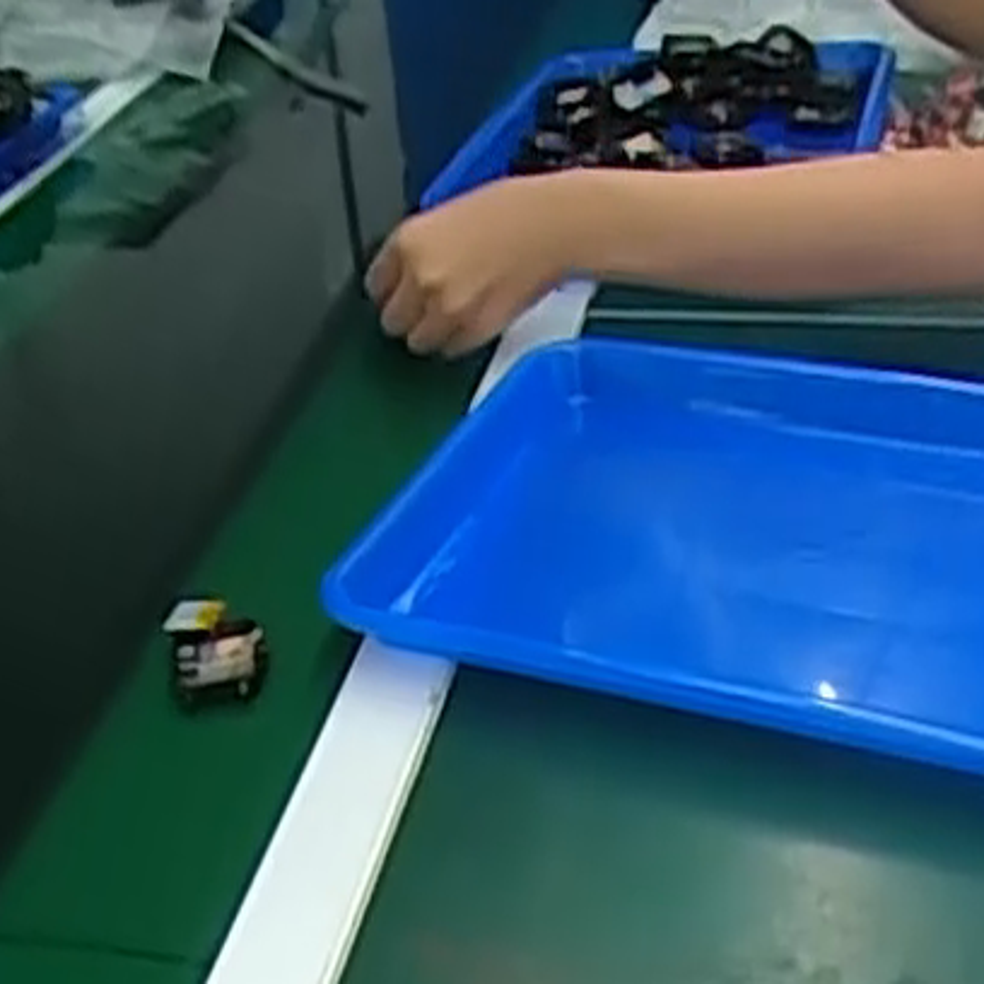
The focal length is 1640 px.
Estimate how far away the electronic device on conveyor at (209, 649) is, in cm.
66.6
